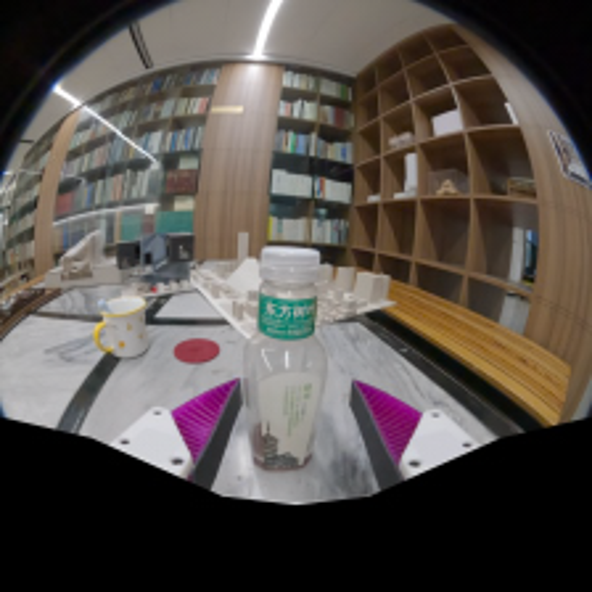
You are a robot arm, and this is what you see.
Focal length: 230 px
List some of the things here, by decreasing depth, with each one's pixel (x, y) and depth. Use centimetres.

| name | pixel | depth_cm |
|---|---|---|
| wooden bookshelf | [373, 146] | 226.9 |
| book | [181, 202] | 213.8 |
| book | [186, 162] | 210.8 |
| white architectural model | [231, 289] | 78.8 |
| red round coaster | [199, 350] | 39.8 |
| white mug | [128, 336] | 31.3 |
| clear plastic bottle | [286, 368] | 14.5 |

